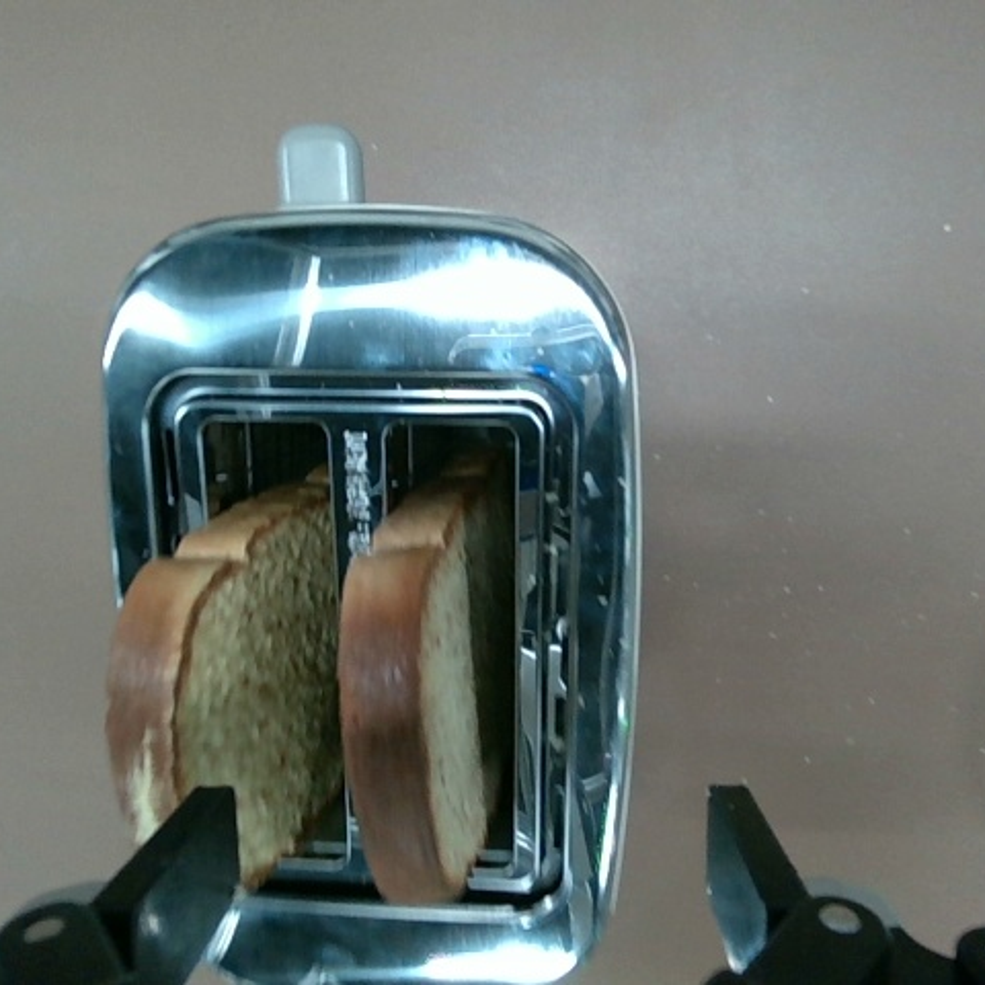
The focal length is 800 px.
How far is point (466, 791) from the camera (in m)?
0.22
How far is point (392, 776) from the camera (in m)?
0.19
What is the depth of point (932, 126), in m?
0.36
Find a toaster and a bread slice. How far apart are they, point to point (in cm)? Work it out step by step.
Toaster: pixel (362, 339), depth ≈ 20.9 cm
Bread slice: pixel (425, 651), depth ≈ 19.0 cm
Difference across the image ≈ 8.1 cm
Depth difference = 20.9 - 19.0 = 1.9 cm
Total distance = √(difference across the image² + depth difference²) = √(8.1² + 1.9²) = 8.3 cm
